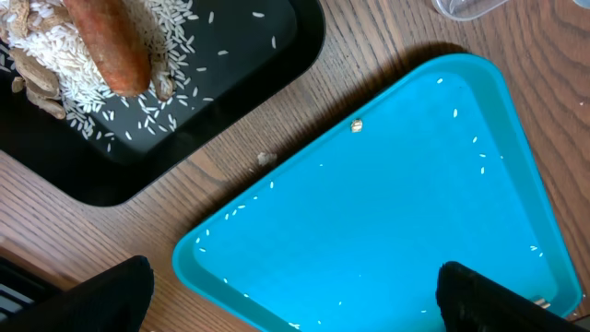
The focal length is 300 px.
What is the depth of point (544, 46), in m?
0.212
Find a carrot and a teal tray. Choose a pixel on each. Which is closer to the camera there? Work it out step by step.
Carrot: at (103, 23), depth ≈ 14.8 cm
Teal tray: at (404, 196), depth ≈ 26.3 cm
Depths: 14.8 < 26.3
Closer to the camera: carrot
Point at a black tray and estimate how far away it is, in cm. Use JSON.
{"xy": [99, 176], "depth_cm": 20.5}
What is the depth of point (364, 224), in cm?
27.4
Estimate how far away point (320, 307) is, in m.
0.331
